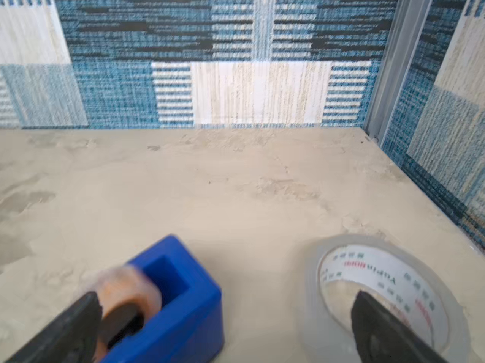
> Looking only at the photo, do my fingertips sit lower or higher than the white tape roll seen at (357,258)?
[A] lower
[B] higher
[A] lower
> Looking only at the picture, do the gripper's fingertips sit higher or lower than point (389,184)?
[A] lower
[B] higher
[A] lower
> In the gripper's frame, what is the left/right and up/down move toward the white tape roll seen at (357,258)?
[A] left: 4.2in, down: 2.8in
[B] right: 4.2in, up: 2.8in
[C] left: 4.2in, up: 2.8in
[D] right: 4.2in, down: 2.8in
[D] right: 4.2in, down: 2.8in
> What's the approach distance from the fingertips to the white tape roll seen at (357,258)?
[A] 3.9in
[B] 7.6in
[A] 3.9in
